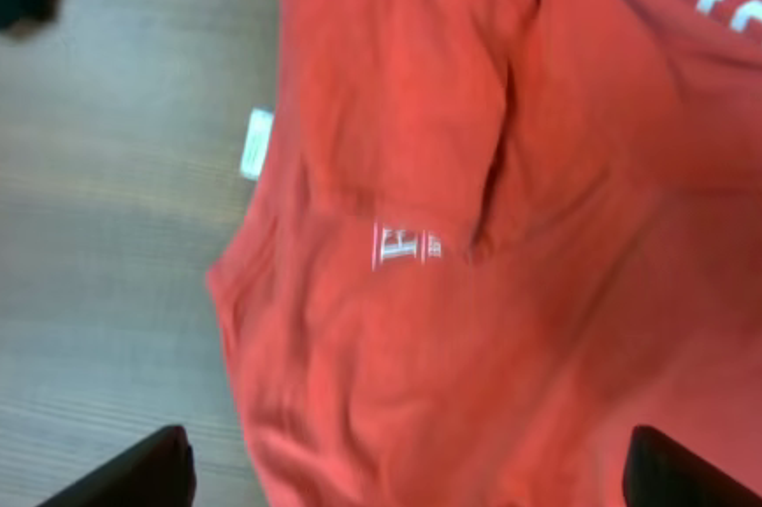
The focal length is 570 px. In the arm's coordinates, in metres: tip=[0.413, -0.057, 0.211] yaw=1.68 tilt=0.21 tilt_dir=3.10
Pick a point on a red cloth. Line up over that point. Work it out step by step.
Red cloth: at (610, 221)
Spot straight below the gripper: (399, 212)
Gap right in the picture ~ 0.119 m
Gap up in the picture ~ -0.005 m
Picture right, in the arm's axes = (cos(yaw), sin(yaw)) = (cos(1.68), sin(1.68)) = (-0.109, 0.994)
Picture up, in the arm's axes = (-sin(yaw), cos(yaw)) = (-0.994, -0.109)
Move = gap right * picture right + gap up * picture up = 0.119 * (-0.109, 0.994) + (-0.005) * (-0.994, -0.109) = (-0.008, 0.119) m
Goal = tip + move = (0.413, -0.057) + (-0.008, 0.119) = (0.405, 0.062) m
Length of the move = sqrt((-0.008)**2 + 0.119**2) = 0.119 m
Already lined up (within 0.02 m)? 0.119 >= 0.02, so no
